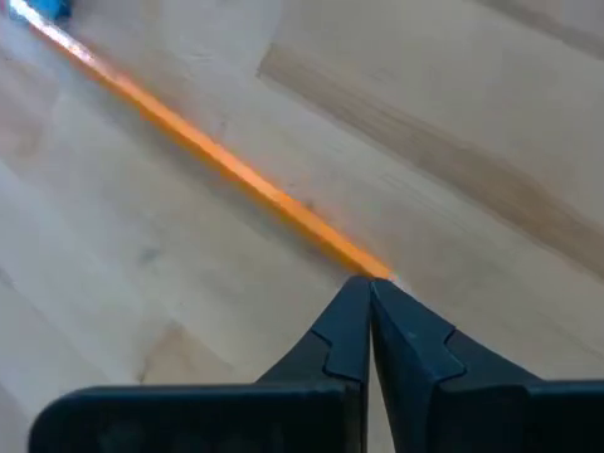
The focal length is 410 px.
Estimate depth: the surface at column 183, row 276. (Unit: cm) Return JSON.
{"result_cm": 14.6}

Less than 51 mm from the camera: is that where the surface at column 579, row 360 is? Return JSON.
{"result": false}

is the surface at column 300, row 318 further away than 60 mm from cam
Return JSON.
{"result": true}

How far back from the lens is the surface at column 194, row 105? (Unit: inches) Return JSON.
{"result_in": 5.5}

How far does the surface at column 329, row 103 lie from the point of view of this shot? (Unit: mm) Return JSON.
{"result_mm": 118}

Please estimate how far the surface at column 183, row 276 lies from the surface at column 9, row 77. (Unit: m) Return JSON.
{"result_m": 0.121}

